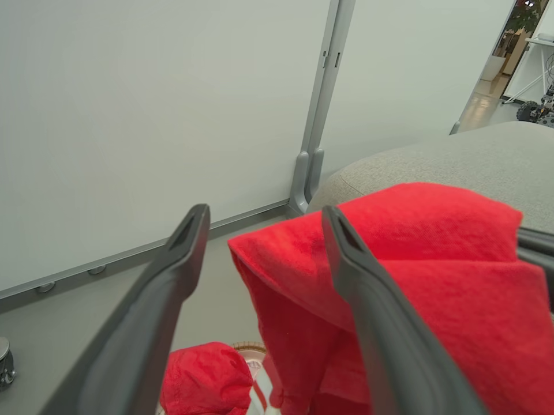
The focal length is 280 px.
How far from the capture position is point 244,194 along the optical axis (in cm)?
75.2

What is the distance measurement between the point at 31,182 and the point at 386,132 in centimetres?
103.3

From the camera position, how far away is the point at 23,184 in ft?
1.358

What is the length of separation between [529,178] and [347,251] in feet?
2.110

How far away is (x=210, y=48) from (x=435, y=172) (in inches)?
18.10

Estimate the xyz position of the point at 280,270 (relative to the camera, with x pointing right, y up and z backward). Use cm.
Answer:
(0.1, -2.3, -10.5)

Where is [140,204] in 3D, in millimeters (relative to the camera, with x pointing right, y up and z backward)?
(-284, 7, -571)

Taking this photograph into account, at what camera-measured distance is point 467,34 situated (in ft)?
3.335

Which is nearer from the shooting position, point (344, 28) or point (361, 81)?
point (344, 28)

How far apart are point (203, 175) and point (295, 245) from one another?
56.1 cm

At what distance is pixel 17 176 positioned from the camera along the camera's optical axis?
402 mm

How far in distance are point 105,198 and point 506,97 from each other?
15.243 feet

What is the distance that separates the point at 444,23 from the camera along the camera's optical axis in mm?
898

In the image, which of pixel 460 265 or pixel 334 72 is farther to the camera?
pixel 334 72

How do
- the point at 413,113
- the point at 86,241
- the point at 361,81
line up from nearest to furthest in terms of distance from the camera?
the point at 86,241 < the point at 361,81 < the point at 413,113

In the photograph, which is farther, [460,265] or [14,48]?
[14,48]

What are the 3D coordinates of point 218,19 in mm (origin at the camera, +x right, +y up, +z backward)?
(-101, 329, -473)

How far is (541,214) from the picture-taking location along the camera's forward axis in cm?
43.5

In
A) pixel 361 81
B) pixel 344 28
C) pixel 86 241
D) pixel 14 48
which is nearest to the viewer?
pixel 14 48

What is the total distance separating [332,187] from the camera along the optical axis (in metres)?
0.533

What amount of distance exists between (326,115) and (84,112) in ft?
1.927

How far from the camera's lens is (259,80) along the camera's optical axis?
0.594 metres

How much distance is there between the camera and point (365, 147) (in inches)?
39.41
